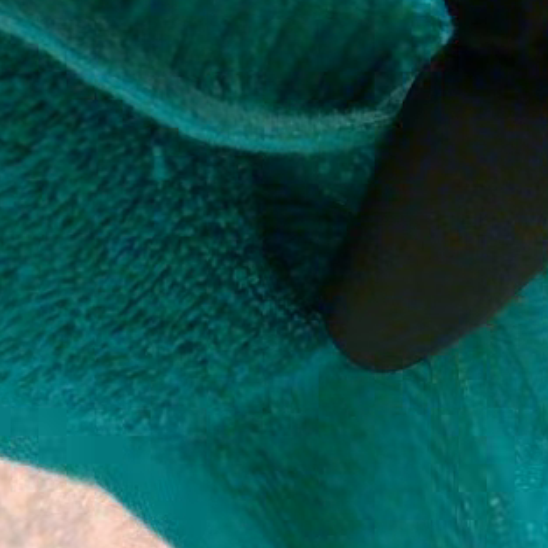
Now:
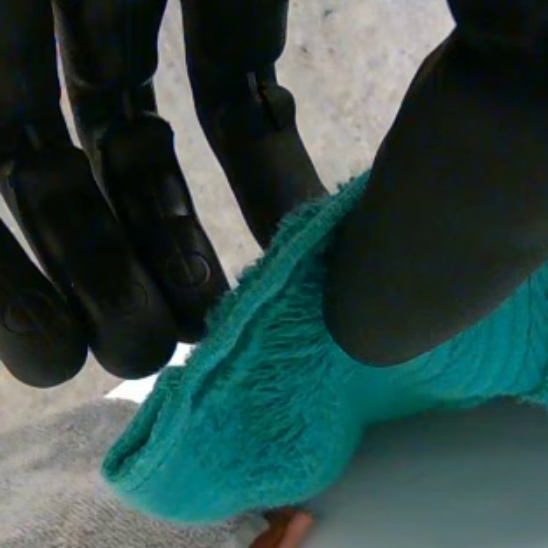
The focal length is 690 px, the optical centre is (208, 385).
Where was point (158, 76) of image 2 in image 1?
hidden
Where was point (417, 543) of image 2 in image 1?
out of view
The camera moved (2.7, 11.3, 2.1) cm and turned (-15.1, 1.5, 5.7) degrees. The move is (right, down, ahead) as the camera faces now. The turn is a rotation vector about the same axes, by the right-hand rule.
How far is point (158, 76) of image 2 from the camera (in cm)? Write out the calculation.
In image 1: hidden, so can't triangulate
Estimated depth ≈ 58.4 cm
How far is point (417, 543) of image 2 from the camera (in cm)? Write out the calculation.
In image 1: out of view, so can't triangulate
Estimated depth ≈ 26.7 cm
